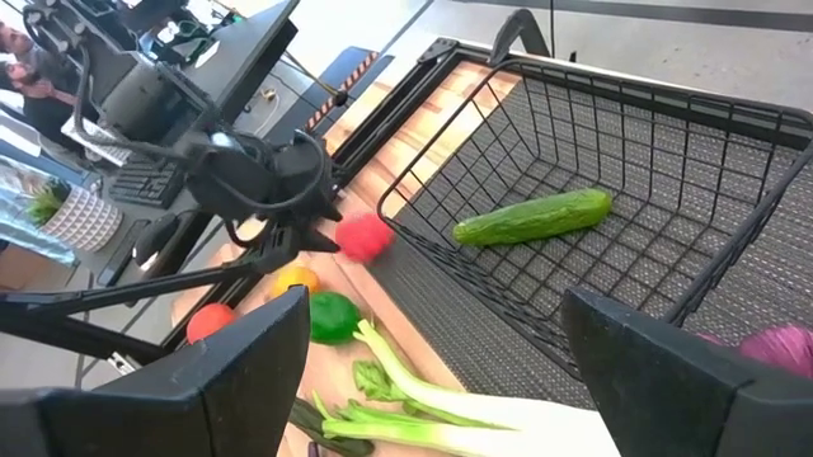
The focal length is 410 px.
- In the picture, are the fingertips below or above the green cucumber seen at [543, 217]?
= below
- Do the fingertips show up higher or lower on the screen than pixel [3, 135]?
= lower
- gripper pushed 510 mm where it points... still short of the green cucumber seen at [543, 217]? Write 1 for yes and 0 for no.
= 0
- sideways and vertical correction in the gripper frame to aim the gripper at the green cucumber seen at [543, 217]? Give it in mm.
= right by 135, down by 82
